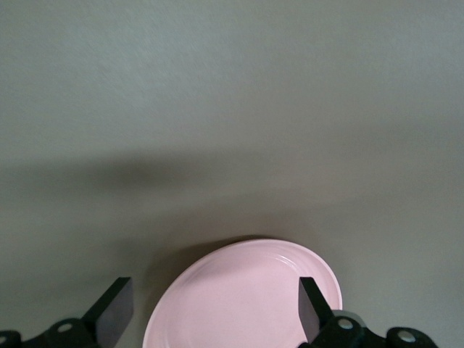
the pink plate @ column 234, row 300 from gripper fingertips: 12.7 cm
